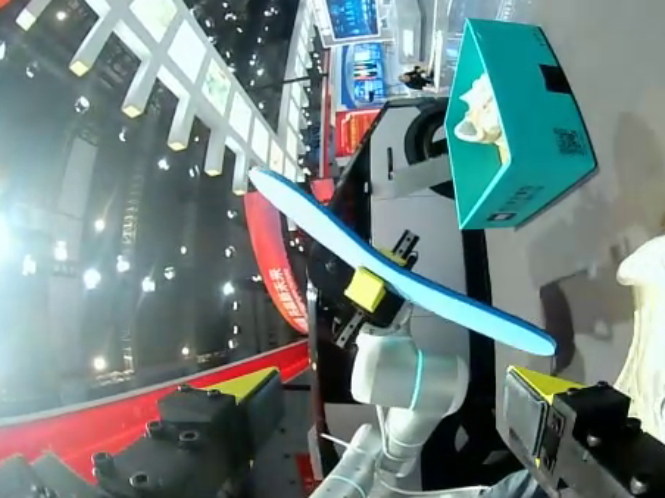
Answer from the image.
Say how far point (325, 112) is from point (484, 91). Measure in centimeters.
778.8 cm
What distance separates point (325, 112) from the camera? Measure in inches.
297.4 in
